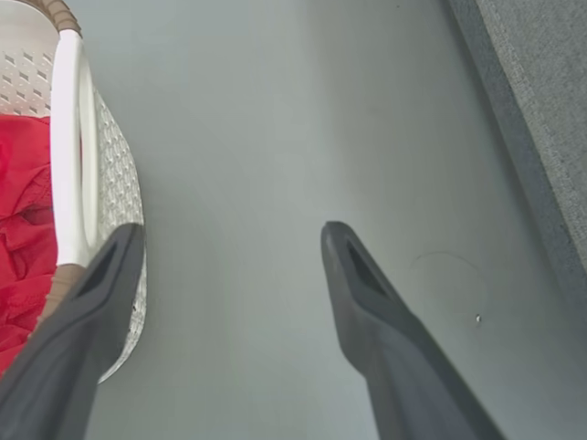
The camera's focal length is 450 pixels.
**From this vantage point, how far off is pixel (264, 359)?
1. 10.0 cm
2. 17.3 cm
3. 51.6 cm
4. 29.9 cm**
4. 29.9 cm

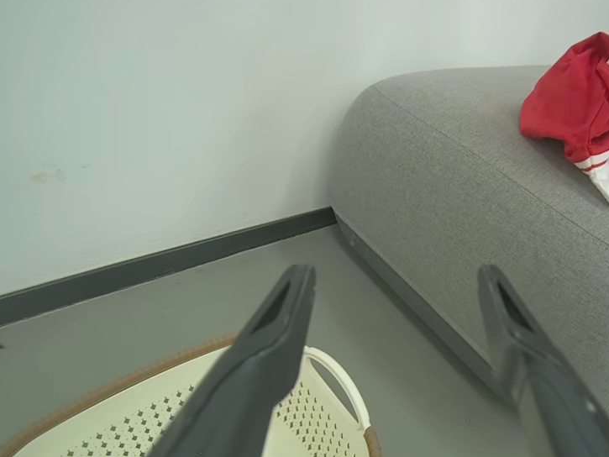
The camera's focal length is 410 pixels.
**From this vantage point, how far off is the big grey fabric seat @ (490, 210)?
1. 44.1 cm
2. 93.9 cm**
1. 44.1 cm

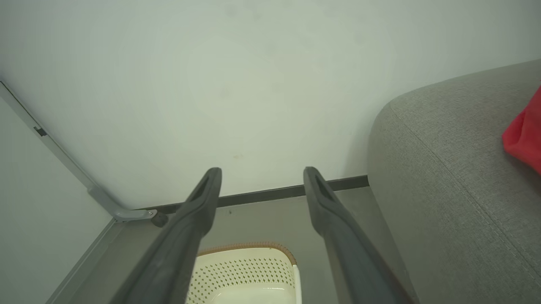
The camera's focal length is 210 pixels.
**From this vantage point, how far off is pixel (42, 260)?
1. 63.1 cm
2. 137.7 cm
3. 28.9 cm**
1. 63.1 cm

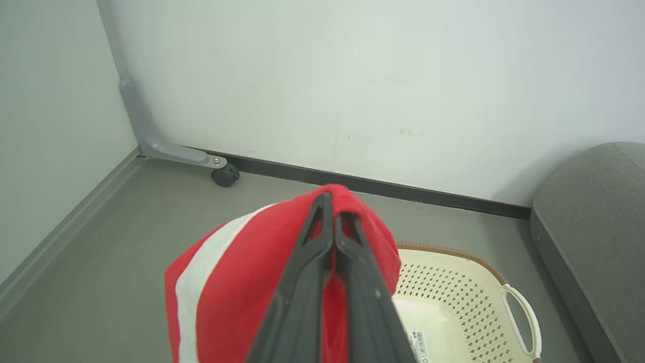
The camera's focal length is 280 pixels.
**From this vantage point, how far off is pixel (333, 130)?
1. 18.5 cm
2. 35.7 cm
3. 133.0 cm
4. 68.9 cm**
4. 68.9 cm

